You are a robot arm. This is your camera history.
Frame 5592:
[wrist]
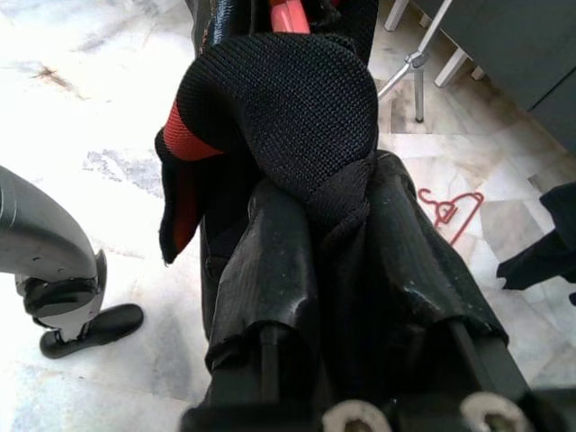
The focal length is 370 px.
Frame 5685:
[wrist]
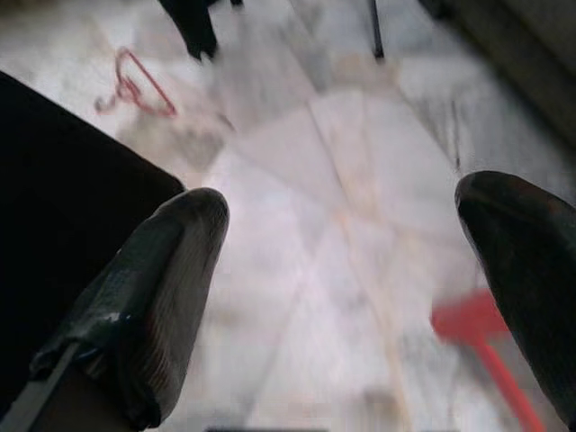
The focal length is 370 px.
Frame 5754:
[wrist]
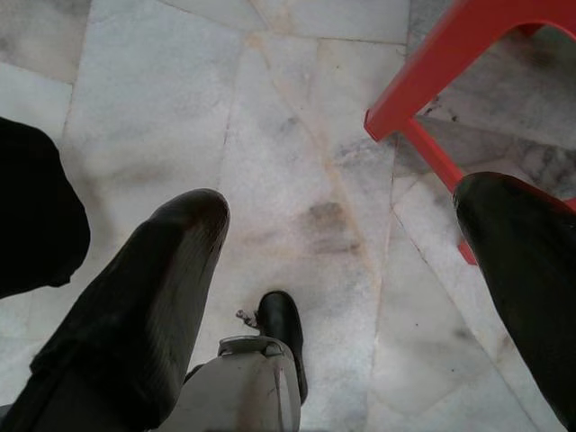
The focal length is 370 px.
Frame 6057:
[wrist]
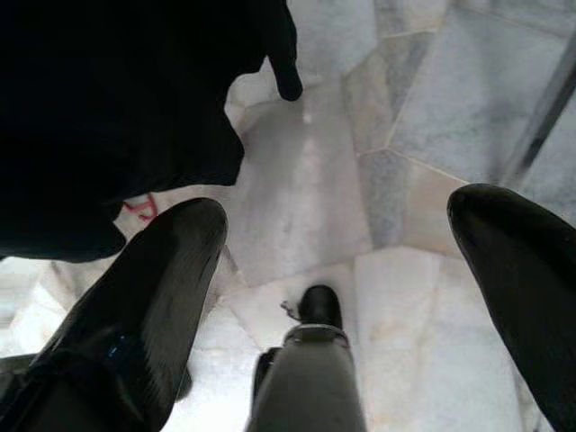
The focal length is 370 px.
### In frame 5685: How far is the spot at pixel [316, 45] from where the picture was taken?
100 cm

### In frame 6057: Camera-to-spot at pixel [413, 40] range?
62 cm

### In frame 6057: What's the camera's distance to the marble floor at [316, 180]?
62 cm

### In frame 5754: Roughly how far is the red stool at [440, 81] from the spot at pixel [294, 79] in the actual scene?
31 cm

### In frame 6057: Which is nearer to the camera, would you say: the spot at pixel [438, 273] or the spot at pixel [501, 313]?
The spot at pixel [501, 313]

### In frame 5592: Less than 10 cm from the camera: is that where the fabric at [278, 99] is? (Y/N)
Y

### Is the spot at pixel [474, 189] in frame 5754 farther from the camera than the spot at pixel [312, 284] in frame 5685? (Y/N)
N

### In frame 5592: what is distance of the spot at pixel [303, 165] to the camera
7 cm

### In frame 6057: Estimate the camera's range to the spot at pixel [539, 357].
7 cm

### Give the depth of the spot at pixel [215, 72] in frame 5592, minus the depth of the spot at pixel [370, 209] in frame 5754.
-57 cm

